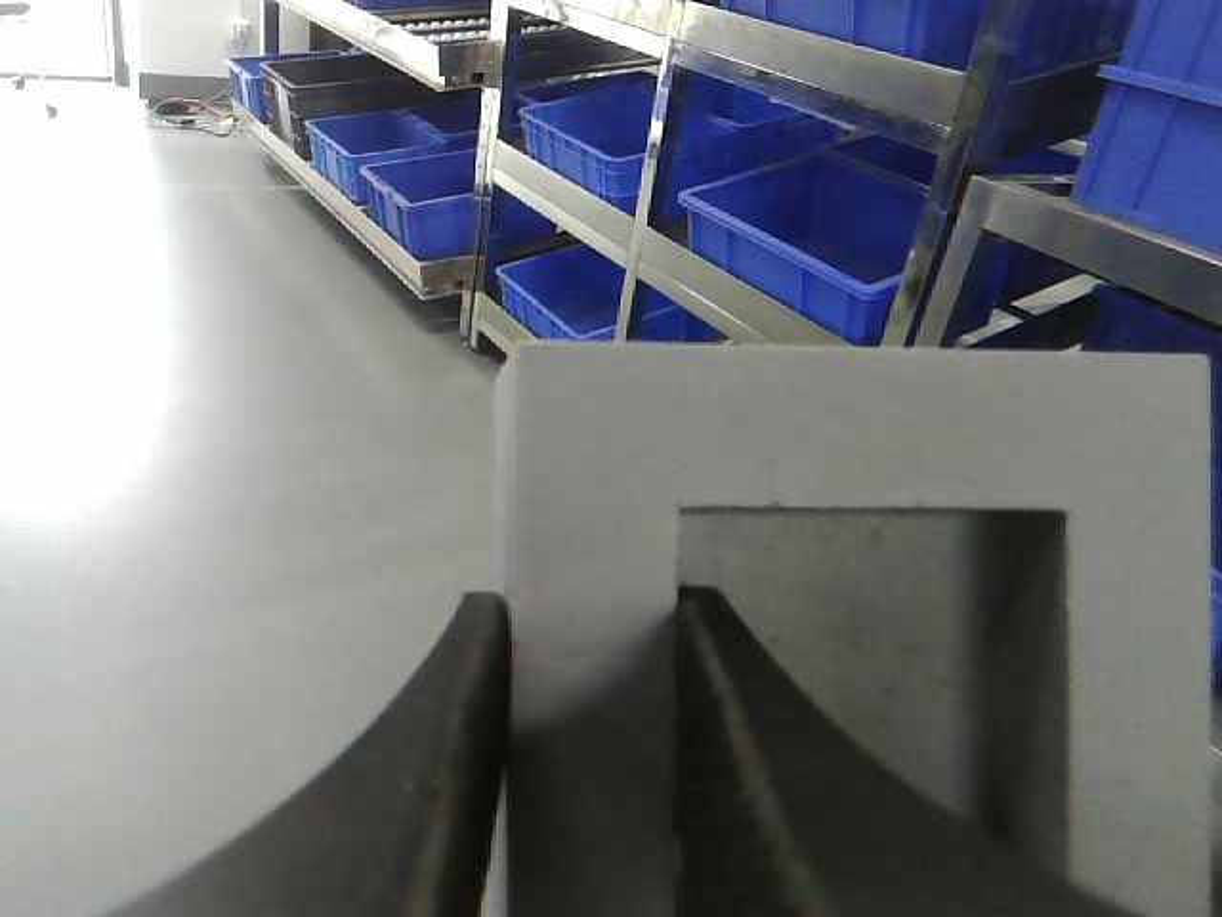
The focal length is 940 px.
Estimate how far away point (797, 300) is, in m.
1.508
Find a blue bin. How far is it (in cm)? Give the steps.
Location: (1152, 170)
Edge pixels: (1147, 225), (1181, 82)
Span in the image = √((1181 − 1147)² + (225 − 82)²) = 147 px
Actual span ≈ 15.7 cm
Depth = focal length × actual span ÷ span in the image = 940 × 15.7 ÷ 147 = 100.4 cm
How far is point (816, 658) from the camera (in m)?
0.134
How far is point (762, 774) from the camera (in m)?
0.078
